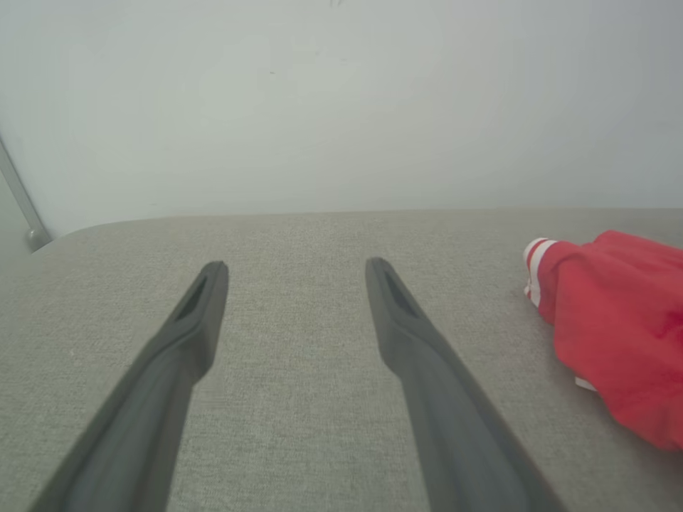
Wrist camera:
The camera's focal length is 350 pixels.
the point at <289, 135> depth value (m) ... 0.60
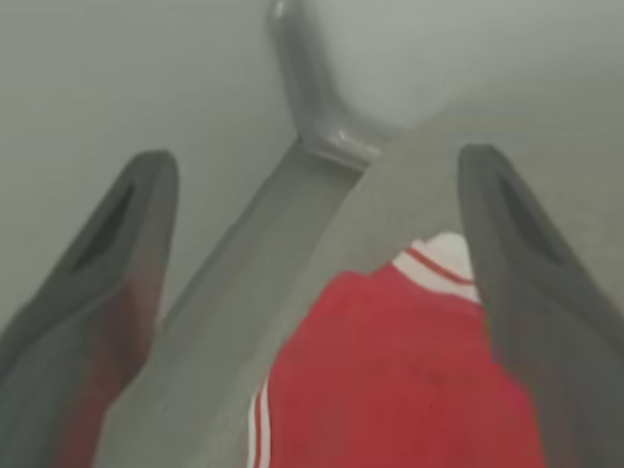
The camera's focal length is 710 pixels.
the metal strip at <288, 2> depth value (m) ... 0.66
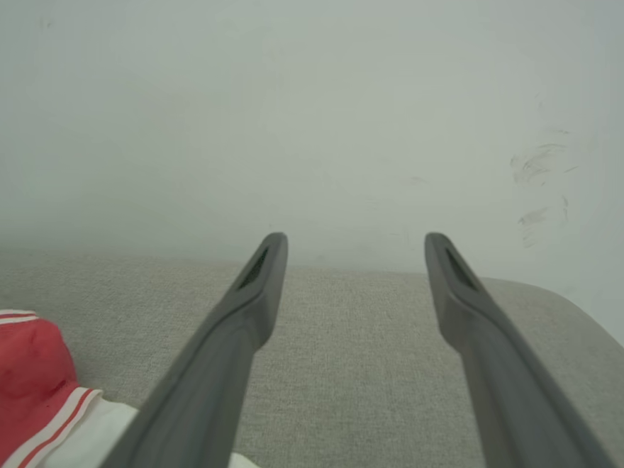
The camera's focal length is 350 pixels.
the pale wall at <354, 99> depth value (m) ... 0.50
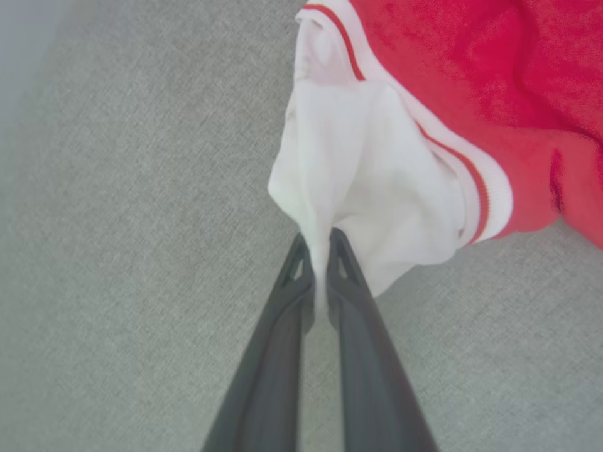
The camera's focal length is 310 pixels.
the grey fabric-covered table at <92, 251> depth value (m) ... 0.22
